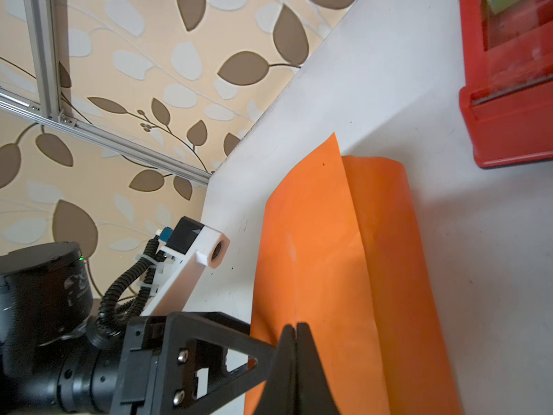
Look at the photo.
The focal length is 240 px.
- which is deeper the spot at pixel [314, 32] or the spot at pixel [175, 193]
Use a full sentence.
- When the spot at pixel [314, 32] and the spot at pixel [175, 193] are compared by camera distance, the farther is the spot at pixel [175, 193].
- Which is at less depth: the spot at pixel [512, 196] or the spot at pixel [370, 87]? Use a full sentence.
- Of the spot at pixel [512, 196] and the spot at pixel [370, 87], the lower depth value goes to the spot at pixel [512, 196].
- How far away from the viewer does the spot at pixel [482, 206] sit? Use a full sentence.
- The distance from the camera to the spot at pixel [482, 206] is 14.7 cm.
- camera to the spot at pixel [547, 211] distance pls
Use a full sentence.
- Seen from the camera, the spot at pixel [547, 211] lies at a depth of 12.0 cm.
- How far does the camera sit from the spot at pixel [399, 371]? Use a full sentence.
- Relative to the camera, the spot at pixel [399, 371] sits at a depth of 10.6 cm.
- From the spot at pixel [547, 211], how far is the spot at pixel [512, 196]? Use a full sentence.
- A string stretched from the spot at pixel [547, 211] to the spot at pixel [512, 196] would measure 1.8 cm.
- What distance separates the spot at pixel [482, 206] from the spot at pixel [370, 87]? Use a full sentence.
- The distance separating the spot at pixel [482, 206] and the spot at pixel [370, 87] is roughly 19.0 cm.
